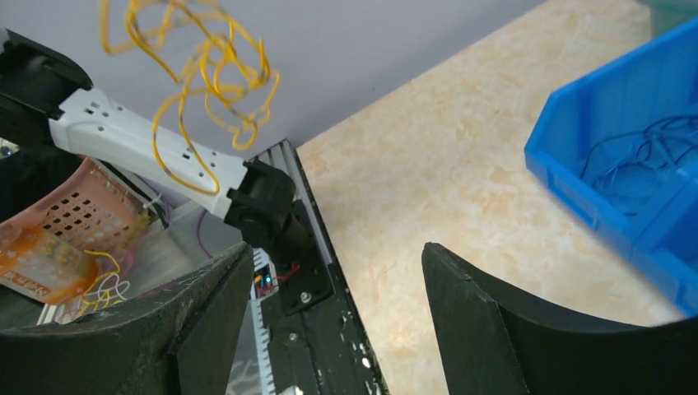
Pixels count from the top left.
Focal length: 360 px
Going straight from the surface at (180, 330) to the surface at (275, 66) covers 650 millimetres.
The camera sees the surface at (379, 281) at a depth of 439 millimetres.
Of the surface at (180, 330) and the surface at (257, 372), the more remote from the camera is the surface at (257, 372).
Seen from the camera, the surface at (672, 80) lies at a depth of 378 millimetres.
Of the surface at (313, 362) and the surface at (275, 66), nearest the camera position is the surface at (313, 362).
